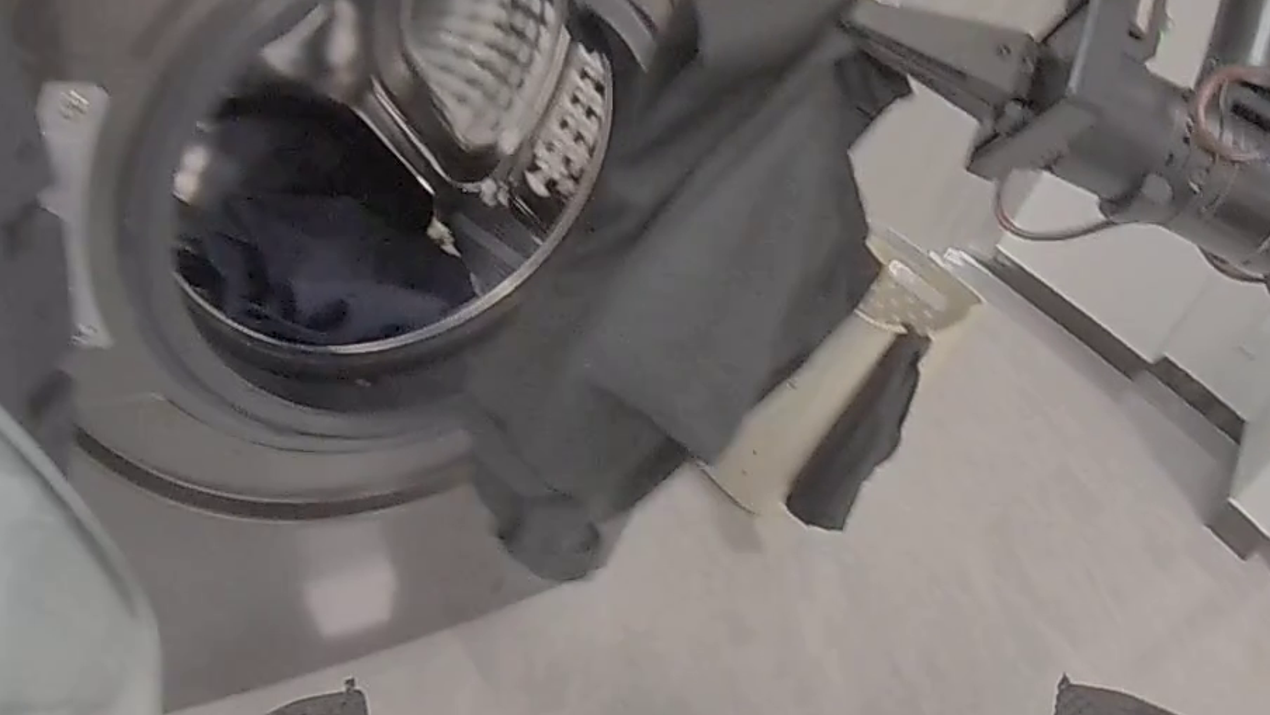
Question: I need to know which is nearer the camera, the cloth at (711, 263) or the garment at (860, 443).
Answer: cloth

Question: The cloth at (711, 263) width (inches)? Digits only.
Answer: 4.4

